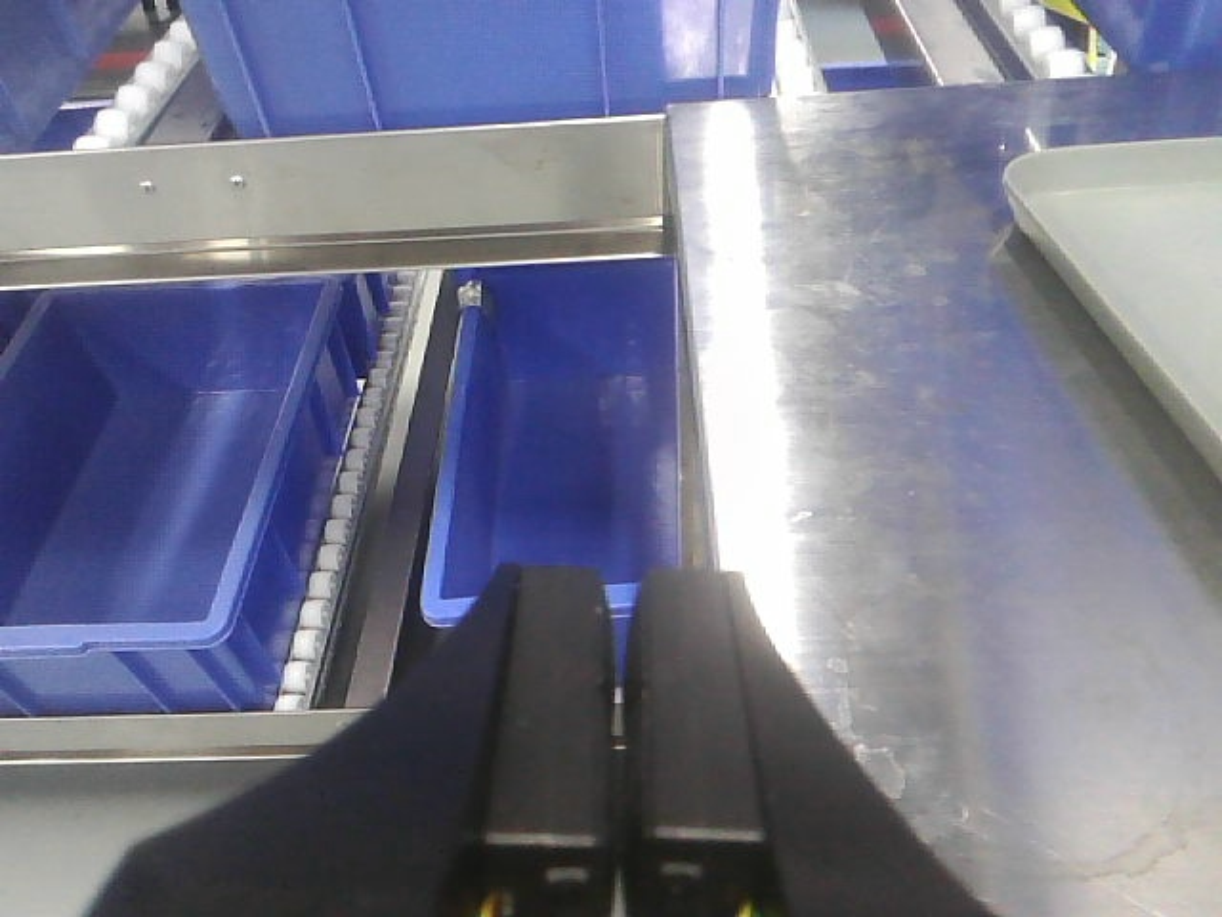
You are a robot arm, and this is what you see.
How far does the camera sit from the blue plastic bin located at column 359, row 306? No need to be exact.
113 cm.
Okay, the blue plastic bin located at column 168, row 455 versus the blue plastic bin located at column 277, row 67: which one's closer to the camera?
The blue plastic bin located at column 277, row 67.
